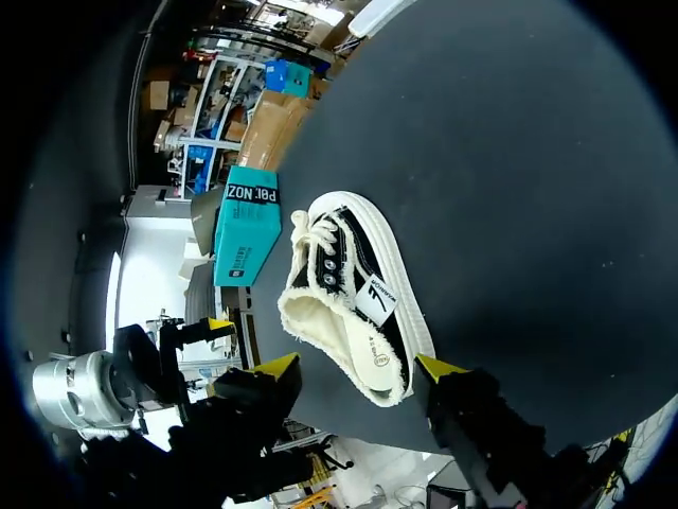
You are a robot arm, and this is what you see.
Find out if the spot at (436,338) is farther than 12 cm from the camera
yes
Compute the depth of the spot at (332,220) in camera coordinates.
approx. 24.0 cm
Distance of the spot at (339,422) from the lens?
approx. 31.5 cm
